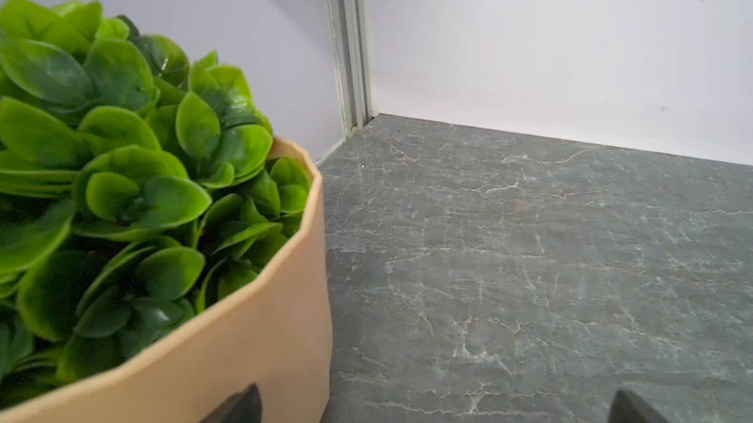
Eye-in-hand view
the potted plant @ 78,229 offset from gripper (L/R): 0.088 metres left
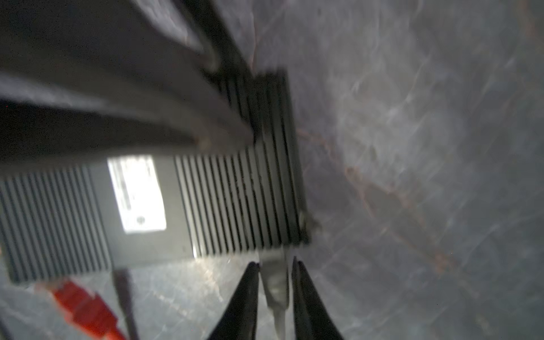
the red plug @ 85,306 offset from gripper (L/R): 0.100 metres left
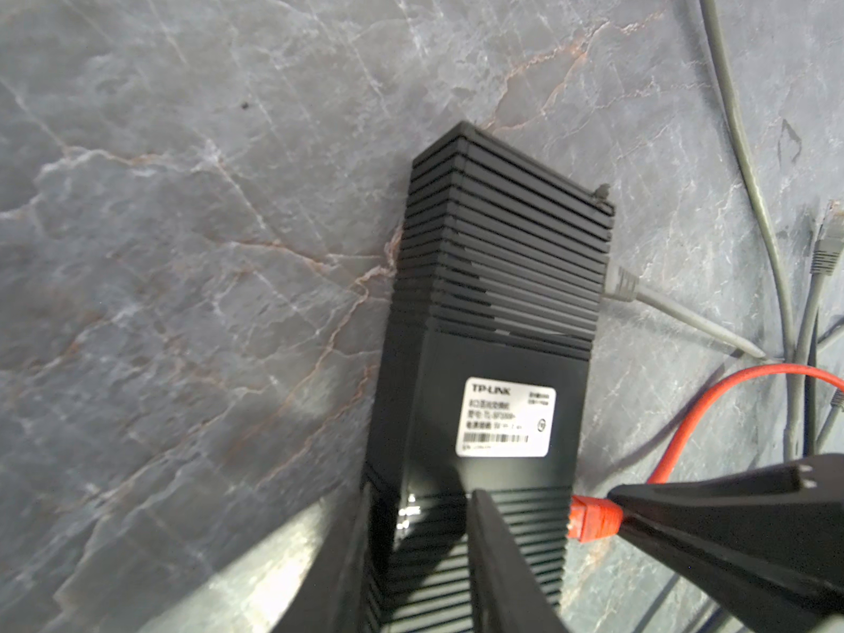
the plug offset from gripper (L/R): 0.069 metres right
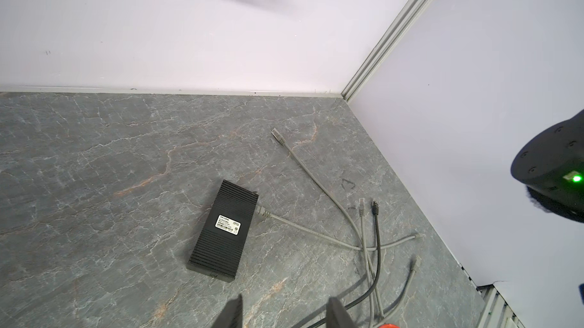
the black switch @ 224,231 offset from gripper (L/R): 0.082 metres left
